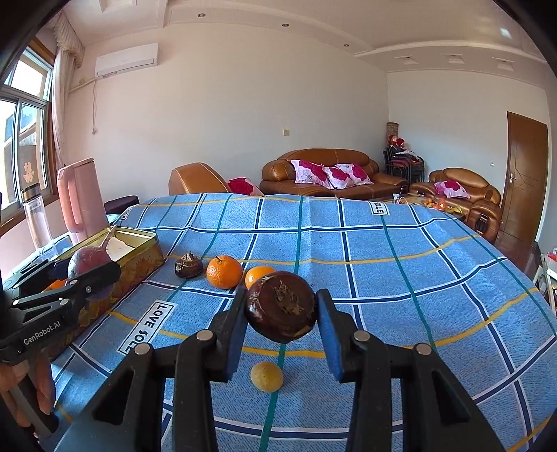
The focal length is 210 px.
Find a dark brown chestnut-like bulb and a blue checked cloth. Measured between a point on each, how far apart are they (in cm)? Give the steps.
Dark brown chestnut-like bulb: pixel (281, 308), depth ~ 10.2 cm
Blue checked cloth: pixel (414, 276), depth ~ 24.7 cm
Offset across the image ~ 18.3 cm
Depth offset = 24.7 - 10.2 = 14.5 cm
Straight-line distance = sqrt(offset across the image**2 + depth offset**2) = sqrt(18.3**2 + 14.5**2) = 23.3 cm
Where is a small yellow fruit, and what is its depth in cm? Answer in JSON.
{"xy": [265, 374], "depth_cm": 13.8}
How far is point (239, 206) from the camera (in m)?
0.417
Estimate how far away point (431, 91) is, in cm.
248.2
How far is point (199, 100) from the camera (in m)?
2.020
